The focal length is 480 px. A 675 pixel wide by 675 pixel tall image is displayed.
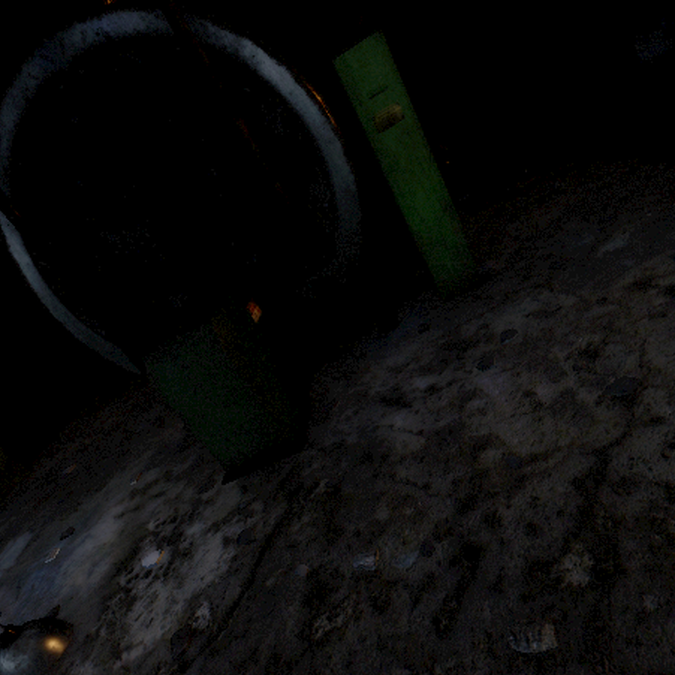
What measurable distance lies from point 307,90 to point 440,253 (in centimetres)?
191

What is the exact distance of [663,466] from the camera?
222cm

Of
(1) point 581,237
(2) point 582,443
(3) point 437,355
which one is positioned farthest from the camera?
(1) point 581,237

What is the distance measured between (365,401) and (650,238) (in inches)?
111

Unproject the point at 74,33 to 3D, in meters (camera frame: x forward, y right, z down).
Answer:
(4.34, -2.16, -2.47)

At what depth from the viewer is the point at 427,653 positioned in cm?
202

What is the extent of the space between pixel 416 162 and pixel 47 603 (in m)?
5.17

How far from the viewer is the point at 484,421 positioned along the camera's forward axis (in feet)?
10.5

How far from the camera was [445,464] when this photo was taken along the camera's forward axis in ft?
9.92

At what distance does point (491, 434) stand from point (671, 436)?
3.28 ft

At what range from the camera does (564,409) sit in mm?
2896

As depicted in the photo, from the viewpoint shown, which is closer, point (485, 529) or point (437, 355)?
point (485, 529)

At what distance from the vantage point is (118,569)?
398 centimetres

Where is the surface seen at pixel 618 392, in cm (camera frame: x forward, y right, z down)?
(275, 168, 34)

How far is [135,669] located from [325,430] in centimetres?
216

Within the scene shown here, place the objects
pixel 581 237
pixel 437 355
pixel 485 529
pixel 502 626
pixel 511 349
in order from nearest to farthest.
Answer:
1. pixel 502 626
2. pixel 485 529
3. pixel 511 349
4. pixel 437 355
5. pixel 581 237

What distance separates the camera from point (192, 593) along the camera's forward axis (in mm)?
3222

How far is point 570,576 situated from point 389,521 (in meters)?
1.12

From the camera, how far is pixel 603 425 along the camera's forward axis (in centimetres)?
263

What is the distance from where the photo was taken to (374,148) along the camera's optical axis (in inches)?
180

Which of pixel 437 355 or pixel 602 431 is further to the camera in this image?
pixel 437 355

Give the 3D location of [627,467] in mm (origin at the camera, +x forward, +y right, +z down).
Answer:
(2314, 1480, 666)

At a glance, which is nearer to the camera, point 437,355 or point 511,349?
point 511,349
